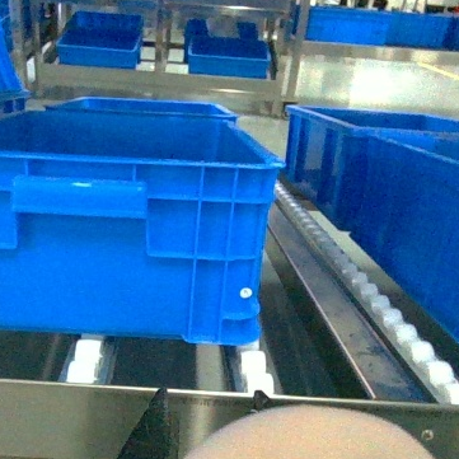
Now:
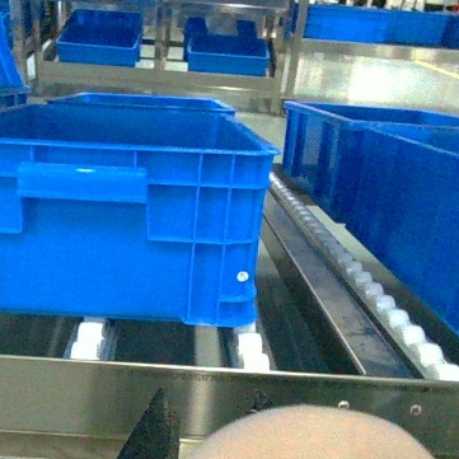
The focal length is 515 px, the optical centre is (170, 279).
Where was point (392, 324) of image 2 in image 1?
[400, 340]
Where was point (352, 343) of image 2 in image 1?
[360, 364]
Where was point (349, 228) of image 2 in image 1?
[353, 236]
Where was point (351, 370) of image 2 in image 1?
[360, 394]
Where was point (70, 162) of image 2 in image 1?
[66, 175]
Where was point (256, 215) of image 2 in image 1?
[260, 230]
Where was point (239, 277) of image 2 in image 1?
[242, 294]
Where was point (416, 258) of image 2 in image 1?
[423, 270]
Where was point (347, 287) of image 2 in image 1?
[353, 301]
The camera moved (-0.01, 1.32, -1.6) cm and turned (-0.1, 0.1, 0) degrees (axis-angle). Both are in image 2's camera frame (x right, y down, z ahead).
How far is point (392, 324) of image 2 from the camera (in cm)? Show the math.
Match in image 1: (400, 340)
Lens distortion: small
With the camera's turn undone = (400, 340) rotated by (0.1, -0.1, 0) degrees = (399, 339)
Shift in y = 339 - 324 = 15 px
Pixels from centre = 339 - 279 = 60 px
Depth = (focal length * move down - pixels from centre * move ahead) / shift = (515 * 1.32 - 60 * (-1.6)) / 15 = (679.8 - (-96)) / 15 = 775.8 / 15 = 51.7 cm
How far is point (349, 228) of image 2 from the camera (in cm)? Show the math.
Match in image 1: (353, 236)
Lens distortion: small
With the camera's turn undone = (353, 236) rotated by (0.1, -0.1, 0) degrees = (352, 235)
Shift in y = 235 - 228 = 7 px, too small to triangulate
Depth ~ 81.3 cm
